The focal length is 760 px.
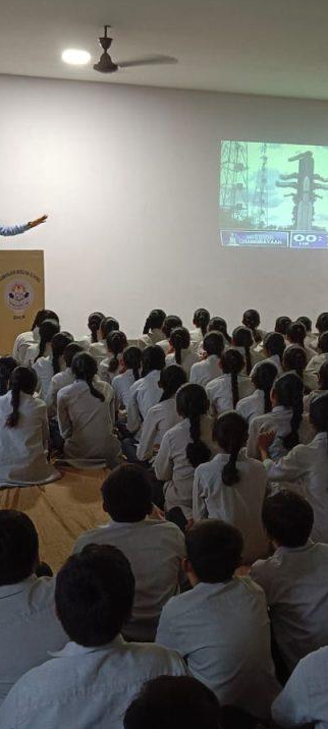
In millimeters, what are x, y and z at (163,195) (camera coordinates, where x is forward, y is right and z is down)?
(9053, -4, -1977)

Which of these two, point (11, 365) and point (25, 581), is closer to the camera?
point (25, 581)

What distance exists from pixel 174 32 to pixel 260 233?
3.58 metres

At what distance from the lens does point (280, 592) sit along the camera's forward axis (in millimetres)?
2030

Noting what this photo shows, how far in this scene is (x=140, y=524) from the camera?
2.18 metres

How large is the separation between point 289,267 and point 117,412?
5508mm

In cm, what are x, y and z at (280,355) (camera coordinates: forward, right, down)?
(471, 72, -5)

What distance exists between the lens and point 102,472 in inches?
158

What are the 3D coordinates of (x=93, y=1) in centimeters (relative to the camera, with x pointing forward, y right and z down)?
(559, -50, -260)

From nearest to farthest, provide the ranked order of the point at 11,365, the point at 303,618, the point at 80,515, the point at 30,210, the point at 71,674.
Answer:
the point at 71,674 < the point at 303,618 < the point at 80,515 < the point at 11,365 < the point at 30,210

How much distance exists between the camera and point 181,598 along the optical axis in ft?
5.91

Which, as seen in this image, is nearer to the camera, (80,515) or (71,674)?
(71,674)

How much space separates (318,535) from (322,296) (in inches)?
296

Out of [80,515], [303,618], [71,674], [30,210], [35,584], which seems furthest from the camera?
[30,210]

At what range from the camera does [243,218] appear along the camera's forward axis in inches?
374

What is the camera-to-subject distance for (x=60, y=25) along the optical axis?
6.26m

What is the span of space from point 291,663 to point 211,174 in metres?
7.76

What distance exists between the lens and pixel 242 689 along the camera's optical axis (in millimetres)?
1805

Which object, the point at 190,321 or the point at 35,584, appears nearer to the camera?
the point at 35,584

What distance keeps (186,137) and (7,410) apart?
6.27 meters

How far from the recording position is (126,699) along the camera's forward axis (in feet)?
4.29

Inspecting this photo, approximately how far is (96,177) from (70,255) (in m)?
0.91

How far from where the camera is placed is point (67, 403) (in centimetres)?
398
